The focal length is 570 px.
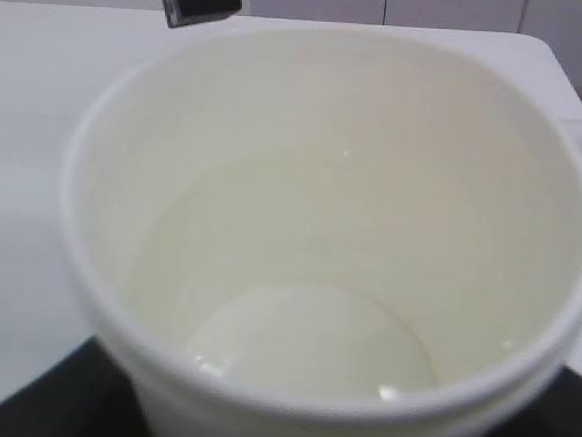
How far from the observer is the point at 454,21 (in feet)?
5.353

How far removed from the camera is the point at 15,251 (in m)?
0.278

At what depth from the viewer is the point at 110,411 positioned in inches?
2.86

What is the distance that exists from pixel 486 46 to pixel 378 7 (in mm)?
1151

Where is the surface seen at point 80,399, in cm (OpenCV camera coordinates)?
(-2.5, 2.1, 6.9)

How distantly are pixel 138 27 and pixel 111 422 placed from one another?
0.512m

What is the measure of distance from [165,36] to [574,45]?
5.209ft

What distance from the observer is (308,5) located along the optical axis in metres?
1.553

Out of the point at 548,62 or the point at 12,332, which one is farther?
the point at 548,62

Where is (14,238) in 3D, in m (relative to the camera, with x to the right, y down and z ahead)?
(-0.137, 0.009, 0.286)

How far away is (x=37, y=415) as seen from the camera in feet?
0.215

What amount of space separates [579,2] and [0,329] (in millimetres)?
1812

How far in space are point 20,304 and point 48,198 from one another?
7.9 centimetres

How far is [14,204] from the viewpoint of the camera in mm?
308

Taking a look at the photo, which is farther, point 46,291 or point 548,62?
point 548,62

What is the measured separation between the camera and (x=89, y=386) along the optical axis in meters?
0.072

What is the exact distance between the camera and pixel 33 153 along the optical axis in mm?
348

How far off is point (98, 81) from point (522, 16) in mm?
1534

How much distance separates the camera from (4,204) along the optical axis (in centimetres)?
30.8

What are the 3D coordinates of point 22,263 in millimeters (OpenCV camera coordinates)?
(-126, 21, 272)
